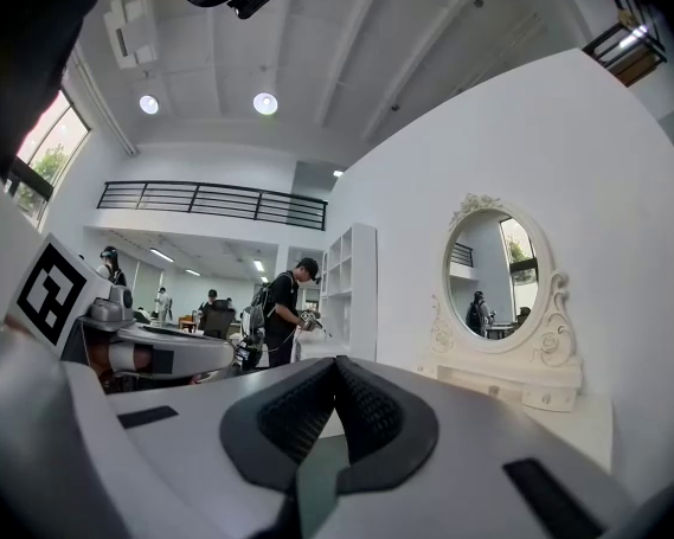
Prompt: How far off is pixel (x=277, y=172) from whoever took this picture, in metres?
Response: 4.094 metres

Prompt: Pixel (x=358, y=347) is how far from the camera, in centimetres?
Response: 137.2 centimetres

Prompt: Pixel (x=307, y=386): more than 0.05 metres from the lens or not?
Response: yep

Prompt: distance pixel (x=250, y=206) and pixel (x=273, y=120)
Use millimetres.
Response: 2512 millimetres

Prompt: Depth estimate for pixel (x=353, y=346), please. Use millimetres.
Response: 1363 millimetres

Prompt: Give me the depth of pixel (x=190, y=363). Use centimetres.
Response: 10.6 centimetres

